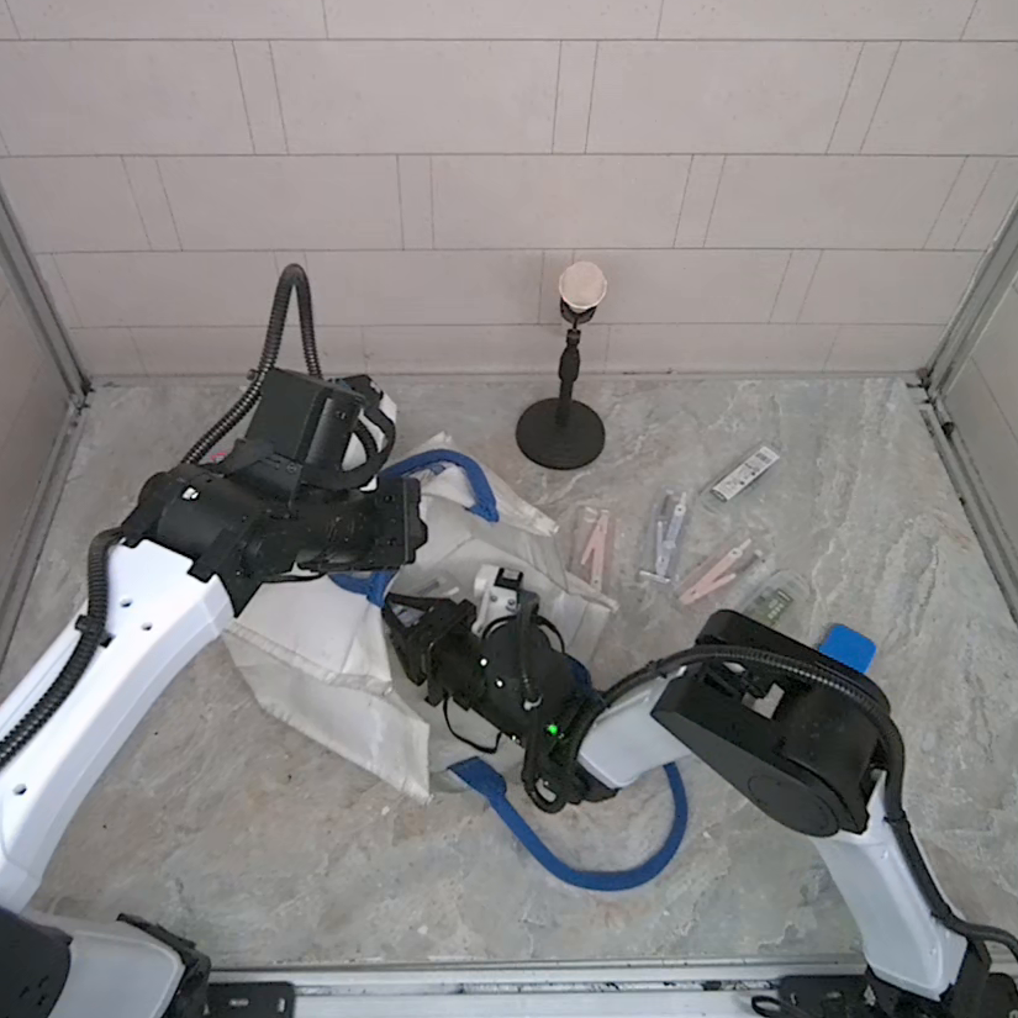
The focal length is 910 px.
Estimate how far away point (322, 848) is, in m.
0.839
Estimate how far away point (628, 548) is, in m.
1.053
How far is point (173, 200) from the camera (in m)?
1.054
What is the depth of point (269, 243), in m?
1.103
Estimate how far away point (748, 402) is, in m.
1.208
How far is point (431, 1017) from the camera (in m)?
0.757
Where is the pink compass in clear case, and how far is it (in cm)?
(711, 580), 101.6 cm
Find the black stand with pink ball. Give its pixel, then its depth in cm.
(564, 431), 115.2 cm
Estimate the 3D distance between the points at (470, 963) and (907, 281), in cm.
92.6
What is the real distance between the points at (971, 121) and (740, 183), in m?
0.245
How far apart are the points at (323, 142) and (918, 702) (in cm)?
86.2
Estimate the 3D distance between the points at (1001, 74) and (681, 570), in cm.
62.0
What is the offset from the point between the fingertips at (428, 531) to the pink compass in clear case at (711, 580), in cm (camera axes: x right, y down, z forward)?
30.3, 7.7, 25.7
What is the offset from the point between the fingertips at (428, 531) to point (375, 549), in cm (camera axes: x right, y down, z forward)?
-3.4, 0.5, -9.5
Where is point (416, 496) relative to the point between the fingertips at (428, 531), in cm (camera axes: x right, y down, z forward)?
-0.5, -3.3, -9.5
